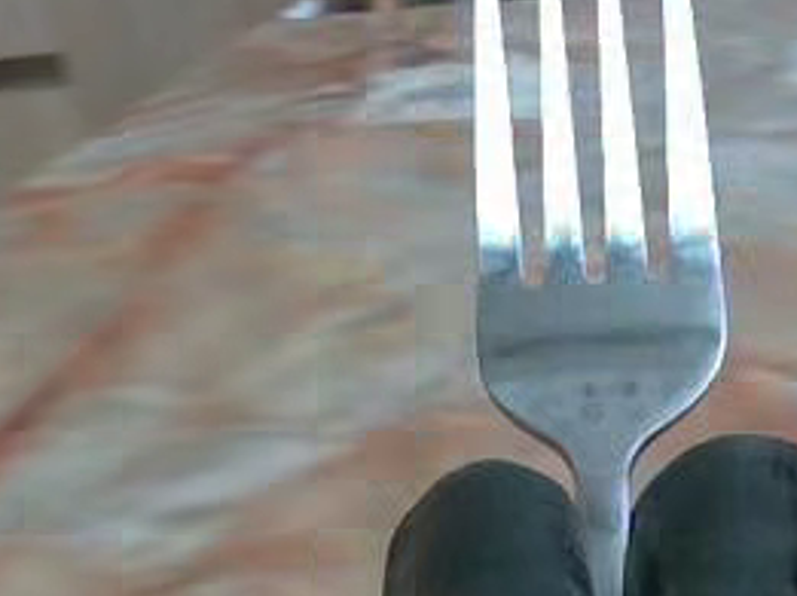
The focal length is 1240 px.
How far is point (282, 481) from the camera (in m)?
0.315
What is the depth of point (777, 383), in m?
0.333
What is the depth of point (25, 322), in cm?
42.9
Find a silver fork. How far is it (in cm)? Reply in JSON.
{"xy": [590, 359], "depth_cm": 11.8}
